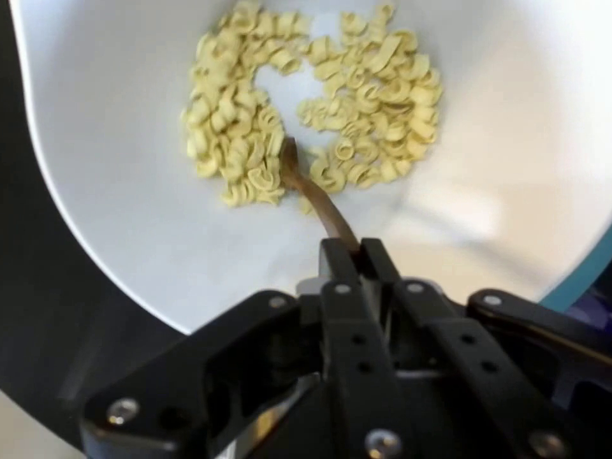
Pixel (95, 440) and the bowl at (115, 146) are 229 mm apart.
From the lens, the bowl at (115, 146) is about 275 mm away.
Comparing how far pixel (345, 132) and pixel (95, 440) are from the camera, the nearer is pixel (95, 440).
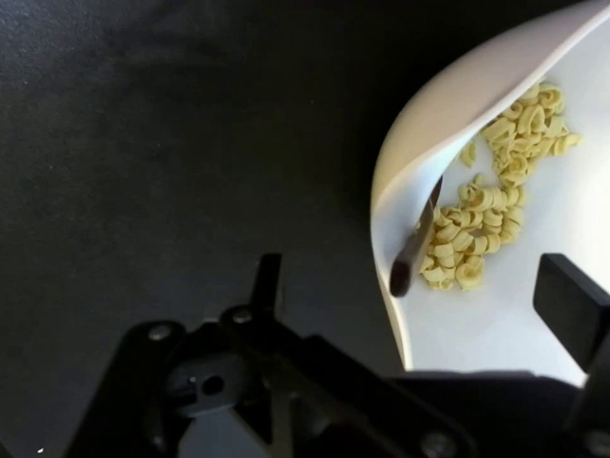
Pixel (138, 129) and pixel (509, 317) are 295 mm apart.
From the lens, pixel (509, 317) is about 356 mm away.
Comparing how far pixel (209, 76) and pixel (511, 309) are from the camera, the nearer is pixel (209, 76).
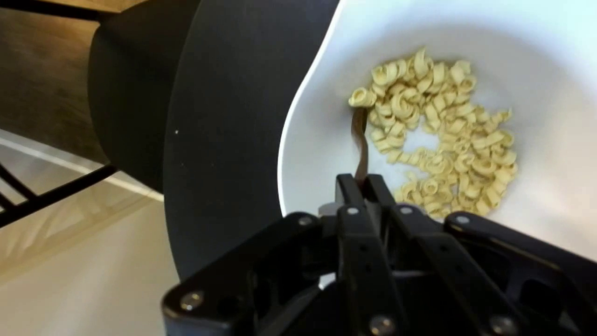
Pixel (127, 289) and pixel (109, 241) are 216 mm apart.
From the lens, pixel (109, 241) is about 1049 mm away.
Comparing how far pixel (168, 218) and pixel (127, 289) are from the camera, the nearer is pixel (168, 218).
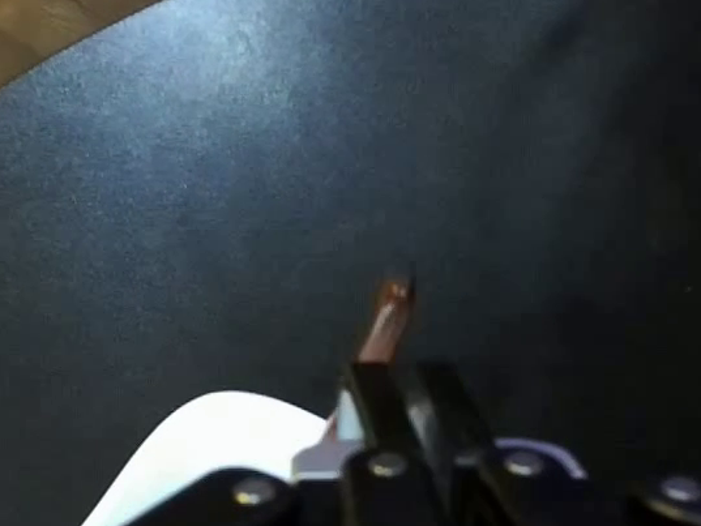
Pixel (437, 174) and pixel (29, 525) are 234 mm apart.
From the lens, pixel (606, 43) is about 434 mm away.
